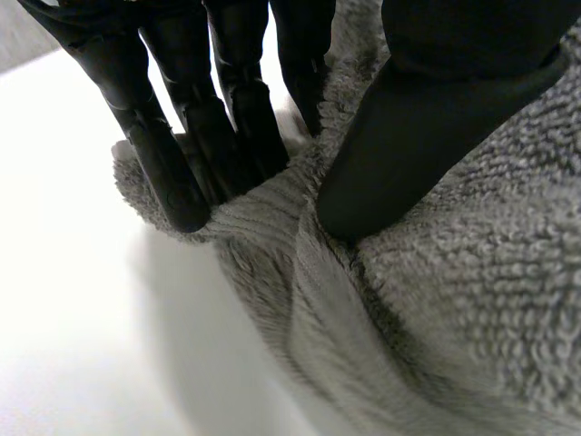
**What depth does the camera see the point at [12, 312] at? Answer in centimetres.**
Approximately 27.7 cm.

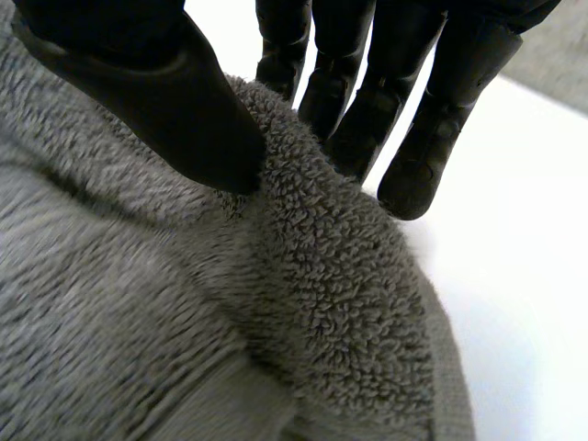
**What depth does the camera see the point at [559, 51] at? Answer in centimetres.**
Approximately 45.9 cm.

